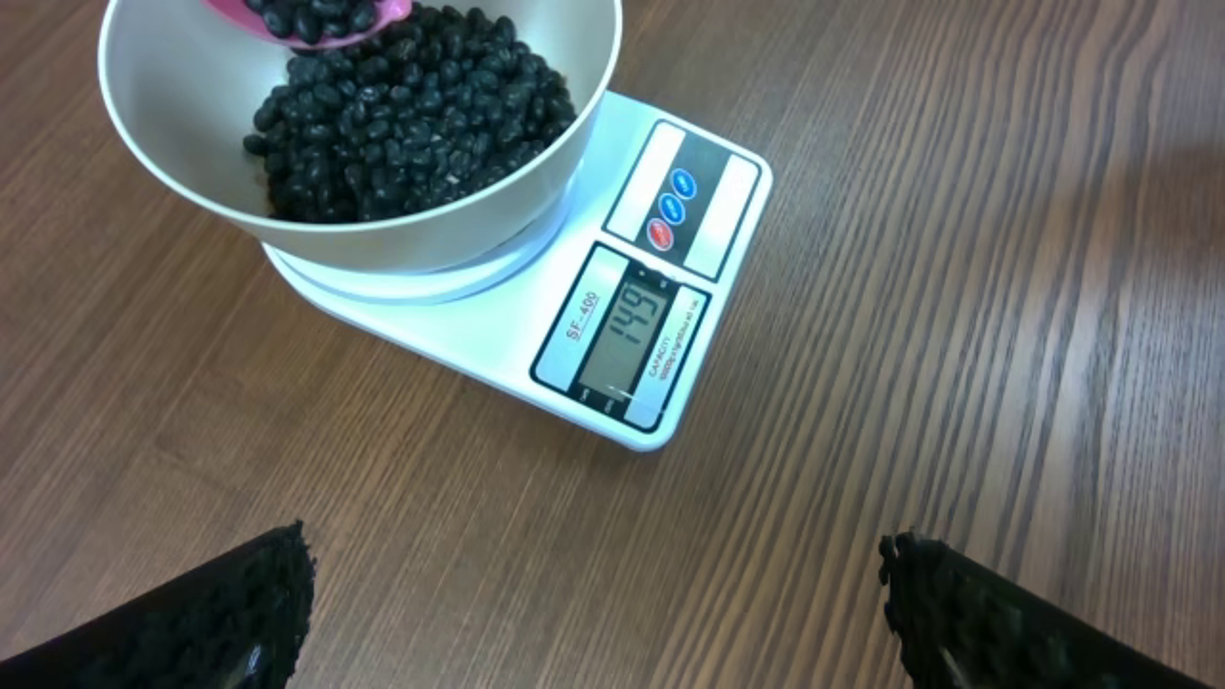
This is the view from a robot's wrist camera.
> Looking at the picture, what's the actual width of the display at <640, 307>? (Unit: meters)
0.020 m
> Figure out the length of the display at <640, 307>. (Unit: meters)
0.050 m
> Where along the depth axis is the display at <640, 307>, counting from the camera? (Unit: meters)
0.263 m
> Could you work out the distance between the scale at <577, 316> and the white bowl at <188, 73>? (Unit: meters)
0.169 m
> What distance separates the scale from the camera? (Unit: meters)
0.257 m
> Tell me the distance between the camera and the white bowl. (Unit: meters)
0.226 m
